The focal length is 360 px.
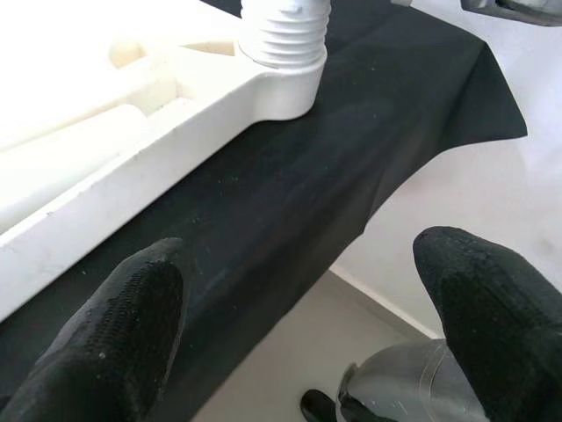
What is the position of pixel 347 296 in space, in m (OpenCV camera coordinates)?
(0.147, 0.216, 0.887)

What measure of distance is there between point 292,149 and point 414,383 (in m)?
0.265

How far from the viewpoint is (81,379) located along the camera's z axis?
2.18 inches

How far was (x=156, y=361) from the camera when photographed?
0.072 m

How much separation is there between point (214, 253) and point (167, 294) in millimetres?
95

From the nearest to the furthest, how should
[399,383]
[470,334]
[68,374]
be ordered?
1. [68,374]
2. [470,334]
3. [399,383]

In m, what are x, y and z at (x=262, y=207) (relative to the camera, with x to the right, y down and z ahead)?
(-0.013, -0.001, 0.196)

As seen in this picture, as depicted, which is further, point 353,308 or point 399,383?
point 353,308

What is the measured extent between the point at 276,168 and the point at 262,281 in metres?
0.067

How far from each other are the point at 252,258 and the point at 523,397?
0.134 m

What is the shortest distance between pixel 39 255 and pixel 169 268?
0.302 feet

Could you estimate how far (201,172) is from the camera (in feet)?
0.663

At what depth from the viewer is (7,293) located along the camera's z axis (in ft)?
0.449

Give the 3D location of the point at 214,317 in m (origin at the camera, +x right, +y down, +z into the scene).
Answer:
(-0.034, 0.050, 0.166)

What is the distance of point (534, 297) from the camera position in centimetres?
6.5

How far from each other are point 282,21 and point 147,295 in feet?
0.586

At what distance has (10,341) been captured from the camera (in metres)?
0.133

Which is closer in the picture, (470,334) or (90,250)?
(470,334)

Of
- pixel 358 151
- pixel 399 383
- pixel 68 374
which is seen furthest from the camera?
pixel 399 383

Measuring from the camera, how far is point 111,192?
0.158 m

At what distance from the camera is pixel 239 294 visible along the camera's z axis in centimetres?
17.6

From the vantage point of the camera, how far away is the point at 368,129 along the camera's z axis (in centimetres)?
24.7

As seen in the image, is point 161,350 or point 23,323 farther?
point 23,323
